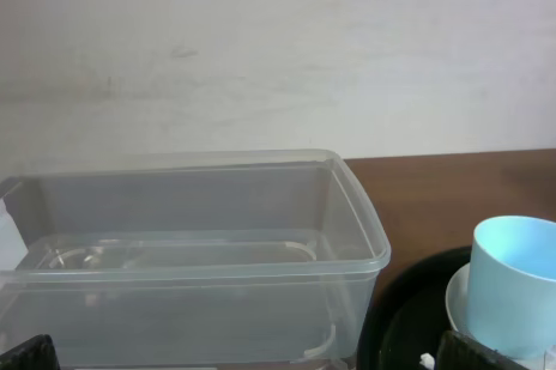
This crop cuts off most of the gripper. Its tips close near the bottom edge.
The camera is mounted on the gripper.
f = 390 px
The arm's lateral step to align the jaws with the light blue cup is 21.7 cm right.
The forward distance from the fingertips along the gripper's pointing direction to the light blue cup is 17.2 cm.
